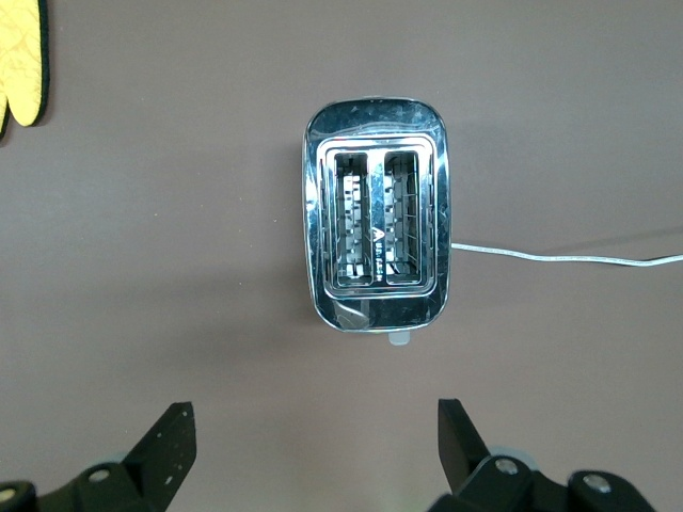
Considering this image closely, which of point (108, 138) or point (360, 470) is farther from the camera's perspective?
point (360, 470)

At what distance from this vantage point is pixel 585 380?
2.092ft

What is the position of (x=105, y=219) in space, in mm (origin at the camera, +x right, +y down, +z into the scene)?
(-359, -58, 616)

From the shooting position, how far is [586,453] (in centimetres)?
65.3

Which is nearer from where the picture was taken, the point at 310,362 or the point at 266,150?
the point at 266,150

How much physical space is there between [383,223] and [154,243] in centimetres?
37.7

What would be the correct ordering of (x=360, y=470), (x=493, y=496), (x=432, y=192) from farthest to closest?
(x=360, y=470) > (x=432, y=192) > (x=493, y=496)

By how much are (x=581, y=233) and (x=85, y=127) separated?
747 mm

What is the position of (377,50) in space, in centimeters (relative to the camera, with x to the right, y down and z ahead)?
(4.7, -29.4, 58.2)

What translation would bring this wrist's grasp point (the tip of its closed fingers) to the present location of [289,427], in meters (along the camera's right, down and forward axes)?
(-0.076, 0.210, 0.490)

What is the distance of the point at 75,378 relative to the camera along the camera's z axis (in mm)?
647

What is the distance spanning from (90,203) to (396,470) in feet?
2.072

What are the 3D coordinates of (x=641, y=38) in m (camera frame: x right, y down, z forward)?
(0.417, -0.307, 0.574)

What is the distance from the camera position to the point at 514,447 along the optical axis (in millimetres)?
654

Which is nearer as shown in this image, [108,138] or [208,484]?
[108,138]

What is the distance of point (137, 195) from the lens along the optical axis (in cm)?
61.1

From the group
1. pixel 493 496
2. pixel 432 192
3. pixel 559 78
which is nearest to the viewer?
pixel 493 496

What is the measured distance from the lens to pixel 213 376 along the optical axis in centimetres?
64.4

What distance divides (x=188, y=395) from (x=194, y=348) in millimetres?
78

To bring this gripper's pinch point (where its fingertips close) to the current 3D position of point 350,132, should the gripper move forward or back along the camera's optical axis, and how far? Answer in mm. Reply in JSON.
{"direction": "forward", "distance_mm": 253}

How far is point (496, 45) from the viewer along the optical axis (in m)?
0.579

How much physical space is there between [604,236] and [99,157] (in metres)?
0.757

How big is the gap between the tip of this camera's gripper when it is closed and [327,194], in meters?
0.292

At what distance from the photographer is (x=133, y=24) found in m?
0.583

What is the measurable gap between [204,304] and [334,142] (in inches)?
13.75

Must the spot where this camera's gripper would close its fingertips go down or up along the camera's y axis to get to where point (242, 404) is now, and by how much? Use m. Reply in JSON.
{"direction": "down", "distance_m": 0.173}

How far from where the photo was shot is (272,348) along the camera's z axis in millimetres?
638
